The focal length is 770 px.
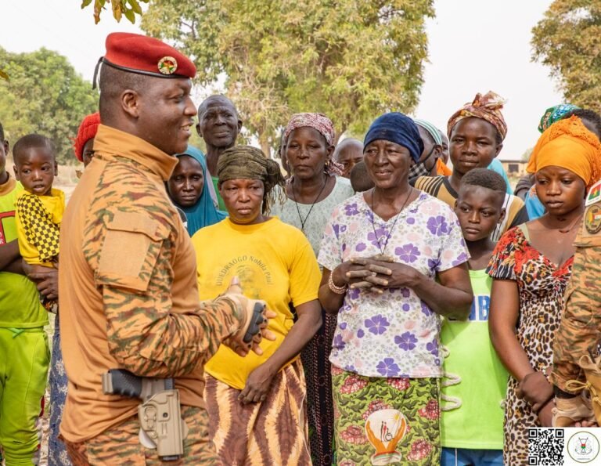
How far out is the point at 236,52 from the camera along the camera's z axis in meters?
29.5

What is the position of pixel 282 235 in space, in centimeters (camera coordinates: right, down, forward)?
(-10, 1, 402)

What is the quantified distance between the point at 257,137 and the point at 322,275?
2466cm

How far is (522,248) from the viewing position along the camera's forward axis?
3.50 m

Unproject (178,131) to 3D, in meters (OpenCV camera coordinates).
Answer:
(-0.39, -0.33, 2.48)

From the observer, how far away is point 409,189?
393 centimetres

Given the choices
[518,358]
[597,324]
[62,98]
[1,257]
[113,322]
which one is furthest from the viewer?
[62,98]

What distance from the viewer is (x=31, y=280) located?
4734mm

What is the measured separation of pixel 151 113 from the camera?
2422 millimetres

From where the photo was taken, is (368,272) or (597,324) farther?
(368,272)

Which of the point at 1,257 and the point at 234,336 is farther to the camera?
the point at 1,257

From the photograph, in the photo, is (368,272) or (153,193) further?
(368,272)

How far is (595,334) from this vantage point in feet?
8.79

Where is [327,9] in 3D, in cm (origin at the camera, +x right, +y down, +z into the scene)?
(95, -787, 2706)

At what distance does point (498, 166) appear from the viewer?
217 inches

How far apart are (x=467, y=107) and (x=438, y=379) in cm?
169

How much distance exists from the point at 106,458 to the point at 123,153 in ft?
3.07

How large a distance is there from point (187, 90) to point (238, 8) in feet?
92.4

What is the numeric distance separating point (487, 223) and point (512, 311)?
0.59 metres

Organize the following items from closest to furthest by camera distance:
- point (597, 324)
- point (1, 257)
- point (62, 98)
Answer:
point (597, 324) < point (1, 257) < point (62, 98)

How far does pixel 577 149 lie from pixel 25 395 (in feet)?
11.6

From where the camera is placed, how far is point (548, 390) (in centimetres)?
335

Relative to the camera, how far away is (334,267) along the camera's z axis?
393cm
